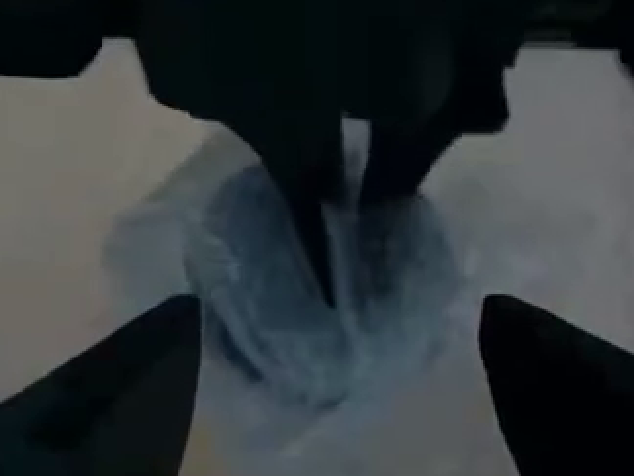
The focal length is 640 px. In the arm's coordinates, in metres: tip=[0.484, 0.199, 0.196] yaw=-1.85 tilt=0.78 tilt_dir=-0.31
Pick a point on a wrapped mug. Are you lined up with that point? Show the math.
Wrapped mug: pixel (314, 290)
Going straight down, the gripper lands at: (302, 394)
Gap right in the picture ≈ 0.003 m
Gap up in the picture ≈ 0.028 m
Picture right, in the arm's axes = (cos(yaw), sin(yaw)) = (cos(-1.85), sin(-1.85)) = (-0.276, -0.961)
Picture up, in the arm's axes = (-sin(yaw), cos(yaw)) = (0.961, -0.276)
Move = gap right × picture right + gap up × picture up = 0.003 × (-0.276, -0.961) + 0.028 × (0.961, -0.276) = (0.026, -0.011) m
Goal = tip + move = (0.484, 0.199) + (0.026, -0.011) = (0.510, 0.188) m
Distance to move = √(0.026² + (-0.011)²) = 0.028 m
Lined up (within 0.02 m)? 0.028 ≥ 0.02, so no
